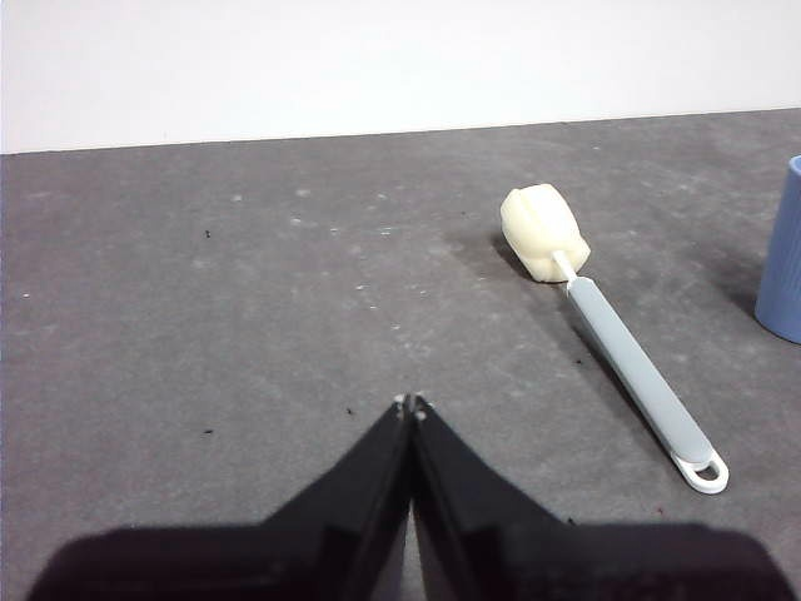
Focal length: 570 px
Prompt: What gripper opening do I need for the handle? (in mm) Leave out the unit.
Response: 20

